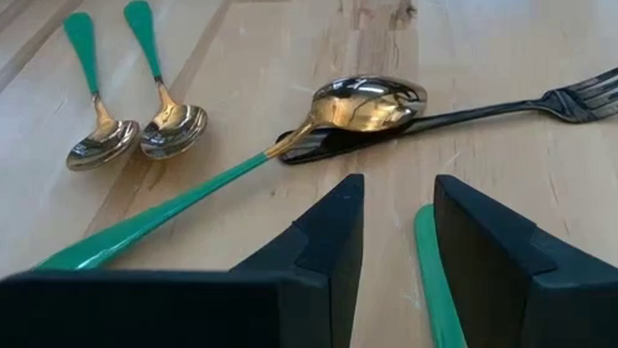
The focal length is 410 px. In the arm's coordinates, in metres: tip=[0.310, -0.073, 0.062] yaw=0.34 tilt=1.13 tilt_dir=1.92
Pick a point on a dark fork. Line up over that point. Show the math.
Dark fork: at (574, 99)
Going straight down, the gripper lands at: (386, 291)
Error right in the picture ~ 0.103 m
Error up in the picture ~ 0.092 m
Picture right, in the arm's axes = (cos(yaw), sin(yaw)) = (cos(0.34), sin(0.34)) = (0.943, 0.333)
Picture up, in the arm's axes = (-sin(yaw), cos(yaw)) = (-0.333, 0.943)
Move = error right * picture right + error up * picture up = 0.103 * (0.943, 0.333) + 0.092 * (-0.333, 0.943) = (0.066, 0.121) m
Goal = tip + move = (0.310, -0.073) + (0.066, 0.121) = (0.376, 0.048) m
Distance to move = sqrt(0.066**2 + 0.121**2) = 0.138 m
Lined up before moving (within 0.02 m)? 0.138 >= 0.02, so no
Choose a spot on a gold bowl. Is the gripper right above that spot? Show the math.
Gold bowl: at (368, 104)
Going straight down, the gripper lands at: (386, 291)
Error right in the picture ~ -0.004 m
Error up in the picture ~ 0.083 m
Picture right, in the arm's axes = (cos(yaw), sin(yaw)) = (cos(0.34), sin(0.34)) = (0.943, 0.333)
Picture up, in the arm's axes = (-sin(yaw), cos(yaw)) = (-0.333, 0.943)
Move = error right * picture right + error up * picture up = -0.004 * (0.943, 0.333) + 0.083 * (-0.333, 0.943) = (-0.031, 0.077) m
Goal = tip + move = (0.310, -0.073) + (-0.031, 0.077) = (0.279, 0.004) m
Distance to move = sqrt((-0.031)**2 + 0.077**2) = 0.083 m
Lined up (within 0.02 m)? 0.083 >= 0.02, so no
